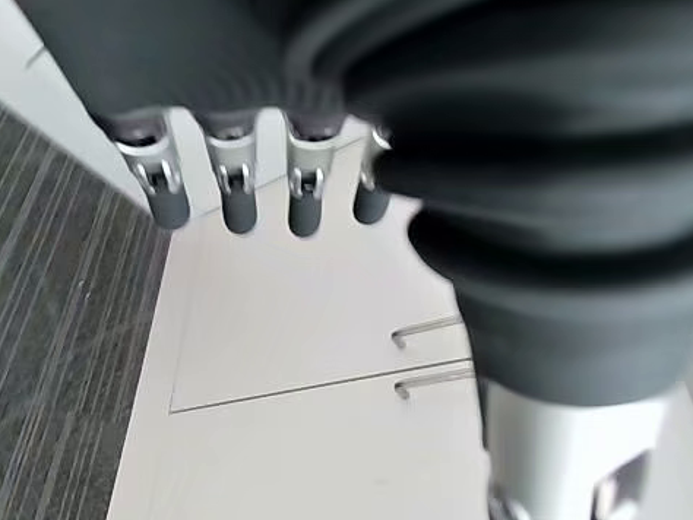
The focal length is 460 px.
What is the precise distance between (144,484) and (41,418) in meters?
0.183

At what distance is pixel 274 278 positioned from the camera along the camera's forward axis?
0.708m

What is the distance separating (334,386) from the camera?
0.554 metres

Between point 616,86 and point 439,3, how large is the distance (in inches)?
0.79

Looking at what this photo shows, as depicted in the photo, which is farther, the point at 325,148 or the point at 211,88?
the point at 325,148

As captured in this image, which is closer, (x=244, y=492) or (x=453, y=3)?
(x=453, y=3)

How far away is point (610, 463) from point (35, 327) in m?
0.700

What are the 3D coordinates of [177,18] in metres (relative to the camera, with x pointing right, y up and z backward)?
(-0.024, 0.034, -0.064)

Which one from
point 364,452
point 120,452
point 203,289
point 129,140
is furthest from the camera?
point 203,289

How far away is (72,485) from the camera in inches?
22.13

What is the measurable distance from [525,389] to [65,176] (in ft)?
2.646

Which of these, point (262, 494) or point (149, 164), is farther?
point (262, 494)

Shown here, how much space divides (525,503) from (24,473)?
2.150 feet

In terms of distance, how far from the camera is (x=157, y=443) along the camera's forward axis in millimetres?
669

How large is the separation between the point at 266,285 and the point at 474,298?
660 millimetres

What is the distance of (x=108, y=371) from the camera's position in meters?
0.661

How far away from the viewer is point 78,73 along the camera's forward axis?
0.252 ft

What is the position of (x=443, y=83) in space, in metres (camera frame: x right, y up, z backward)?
(0.011, 0.021, -0.056)

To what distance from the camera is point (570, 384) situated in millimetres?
63

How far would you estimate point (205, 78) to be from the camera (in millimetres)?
74

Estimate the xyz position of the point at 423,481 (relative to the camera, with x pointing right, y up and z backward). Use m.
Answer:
(0.077, -0.222, -0.448)

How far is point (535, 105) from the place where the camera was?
0.171 ft

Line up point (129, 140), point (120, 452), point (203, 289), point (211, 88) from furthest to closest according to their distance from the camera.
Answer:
point (203, 289)
point (120, 452)
point (129, 140)
point (211, 88)
